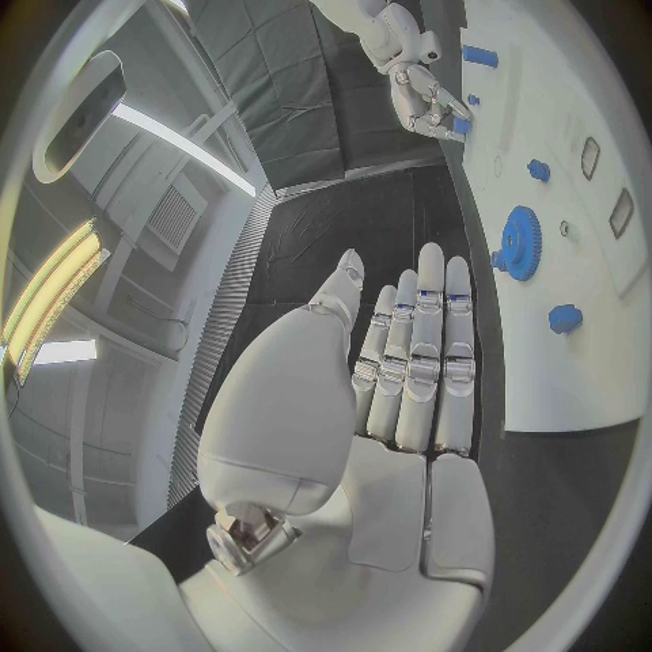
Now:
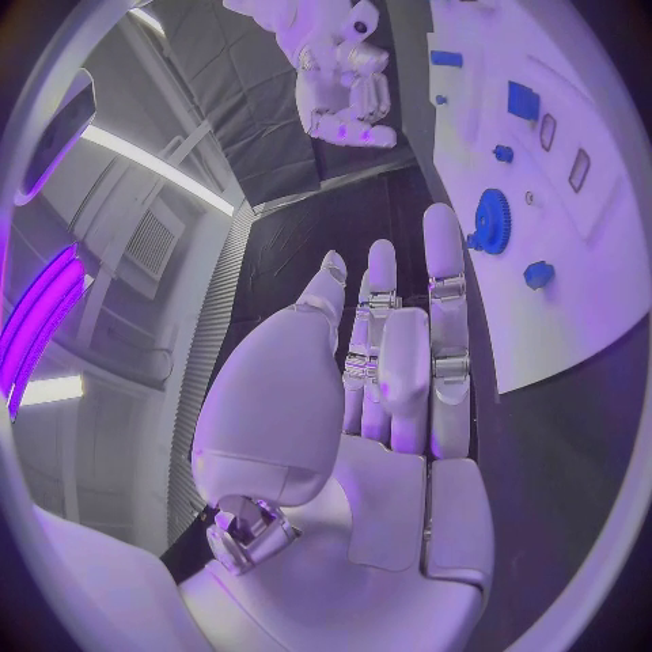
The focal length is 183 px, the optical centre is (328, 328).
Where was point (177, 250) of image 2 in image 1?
[198, 226]
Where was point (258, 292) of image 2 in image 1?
[275, 277]
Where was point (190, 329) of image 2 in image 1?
[206, 305]
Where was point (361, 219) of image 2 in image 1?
[384, 214]
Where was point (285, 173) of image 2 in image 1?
[310, 159]
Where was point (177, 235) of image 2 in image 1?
[199, 212]
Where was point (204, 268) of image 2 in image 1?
[224, 246]
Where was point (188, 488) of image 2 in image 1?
[192, 456]
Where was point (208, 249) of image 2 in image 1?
[229, 228]
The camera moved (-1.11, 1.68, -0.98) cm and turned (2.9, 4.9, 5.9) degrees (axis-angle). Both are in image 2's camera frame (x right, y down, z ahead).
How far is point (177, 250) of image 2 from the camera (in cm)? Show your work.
Same point in image 1: (198, 226)
Lens distortion: too large to triangulate
Depth by eye ≈ 160.4 cm
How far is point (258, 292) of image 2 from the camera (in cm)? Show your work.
Same point in image 1: (275, 277)
Lens distortion: too large to triangulate
Depth by eye ≈ 112.0 cm
